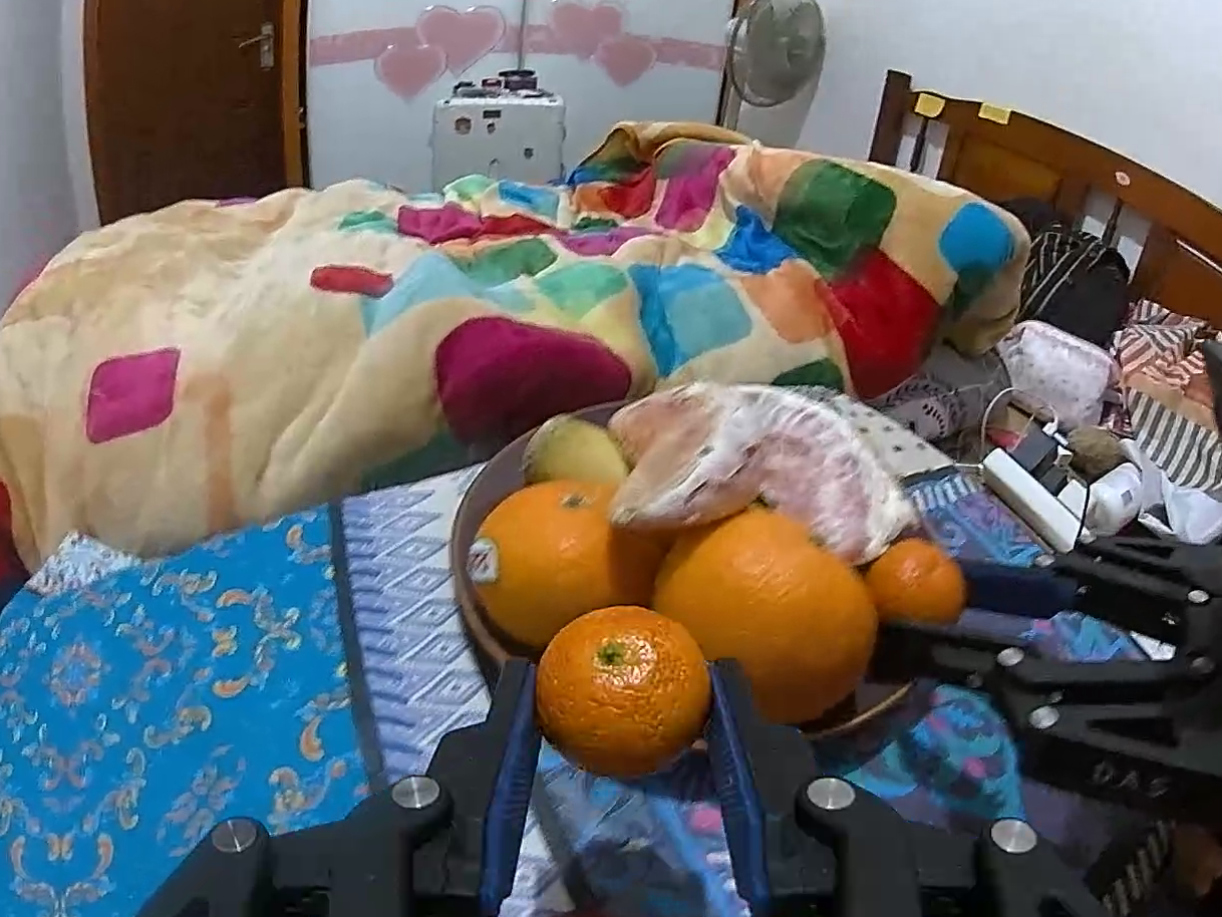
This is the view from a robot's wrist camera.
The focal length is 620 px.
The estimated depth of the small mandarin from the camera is 107 millimeters.
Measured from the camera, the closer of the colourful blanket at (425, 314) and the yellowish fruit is the yellowish fruit.
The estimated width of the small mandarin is 32 millimeters.
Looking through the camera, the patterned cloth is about 180 millimeters away.
